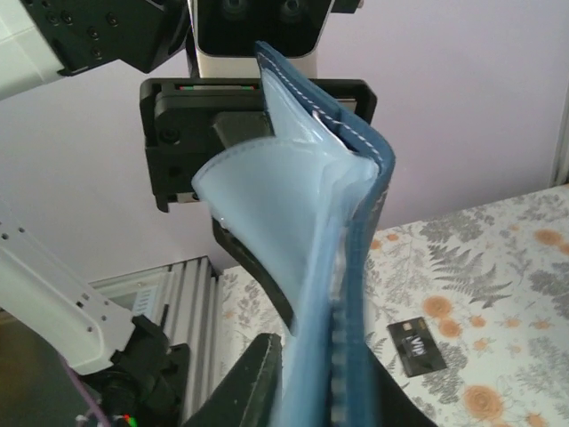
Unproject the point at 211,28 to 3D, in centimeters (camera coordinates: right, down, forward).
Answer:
(-2.5, -6.4, 13.2)

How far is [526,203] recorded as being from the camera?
26.86 inches

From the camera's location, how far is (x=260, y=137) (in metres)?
0.135

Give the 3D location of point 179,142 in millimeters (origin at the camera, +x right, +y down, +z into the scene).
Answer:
(-40, -27, 150)

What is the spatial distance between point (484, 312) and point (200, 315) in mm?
437

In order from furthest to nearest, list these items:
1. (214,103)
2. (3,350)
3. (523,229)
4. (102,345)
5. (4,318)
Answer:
(4,318) → (3,350) → (523,229) → (102,345) → (214,103)

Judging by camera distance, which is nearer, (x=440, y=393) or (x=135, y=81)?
(x=440, y=393)

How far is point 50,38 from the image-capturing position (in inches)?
8.47

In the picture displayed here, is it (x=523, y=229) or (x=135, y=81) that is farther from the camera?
(x=523, y=229)

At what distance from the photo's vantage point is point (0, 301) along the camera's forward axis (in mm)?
358

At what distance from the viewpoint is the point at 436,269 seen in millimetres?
602

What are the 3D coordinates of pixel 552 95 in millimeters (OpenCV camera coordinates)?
(473, -208, 645)

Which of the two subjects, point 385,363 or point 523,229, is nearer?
point 385,363

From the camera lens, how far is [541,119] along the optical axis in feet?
2.192

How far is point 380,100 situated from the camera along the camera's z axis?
623mm

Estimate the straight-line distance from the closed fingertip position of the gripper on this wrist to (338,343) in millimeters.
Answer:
34

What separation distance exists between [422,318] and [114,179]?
544mm

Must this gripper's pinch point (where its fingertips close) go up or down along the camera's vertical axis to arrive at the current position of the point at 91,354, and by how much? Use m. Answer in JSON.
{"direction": "down", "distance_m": 0.108}

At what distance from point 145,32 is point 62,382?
0.581 metres

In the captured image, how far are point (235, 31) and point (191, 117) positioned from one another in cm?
3.4

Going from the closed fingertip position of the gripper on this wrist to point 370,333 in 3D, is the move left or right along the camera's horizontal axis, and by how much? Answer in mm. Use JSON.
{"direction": "right", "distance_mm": 115}

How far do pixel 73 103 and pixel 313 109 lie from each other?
1.991 feet

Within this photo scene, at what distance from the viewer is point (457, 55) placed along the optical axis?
59.3 centimetres

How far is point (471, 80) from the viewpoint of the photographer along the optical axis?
2.027 feet

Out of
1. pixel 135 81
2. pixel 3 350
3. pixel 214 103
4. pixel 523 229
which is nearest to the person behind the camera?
pixel 214 103

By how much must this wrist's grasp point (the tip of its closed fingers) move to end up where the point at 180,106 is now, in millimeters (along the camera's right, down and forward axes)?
(-45, -73, 45)

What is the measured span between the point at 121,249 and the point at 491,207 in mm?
703
